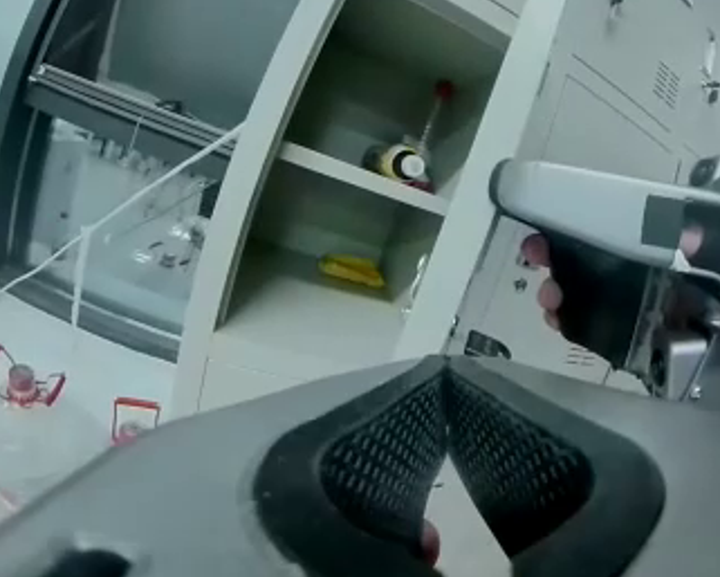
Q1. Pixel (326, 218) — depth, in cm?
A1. 73.1cm

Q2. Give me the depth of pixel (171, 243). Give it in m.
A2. 1.358m

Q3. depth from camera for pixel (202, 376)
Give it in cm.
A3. 38.5cm

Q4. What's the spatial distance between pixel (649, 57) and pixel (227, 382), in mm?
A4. 734mm

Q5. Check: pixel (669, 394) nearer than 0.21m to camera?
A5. yes

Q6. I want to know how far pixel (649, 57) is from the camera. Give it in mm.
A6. 309mm

